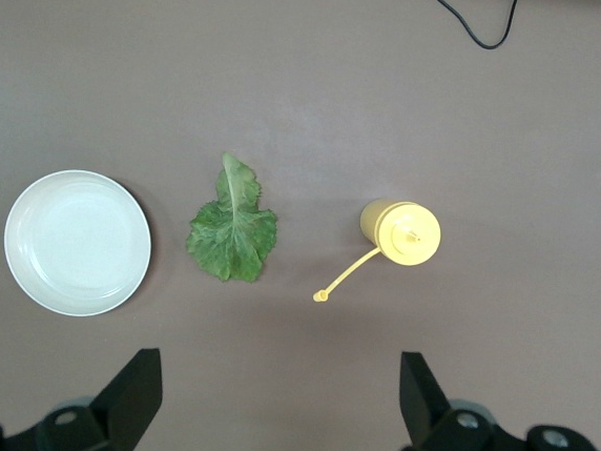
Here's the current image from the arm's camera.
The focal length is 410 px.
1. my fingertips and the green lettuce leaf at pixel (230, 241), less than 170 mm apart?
no
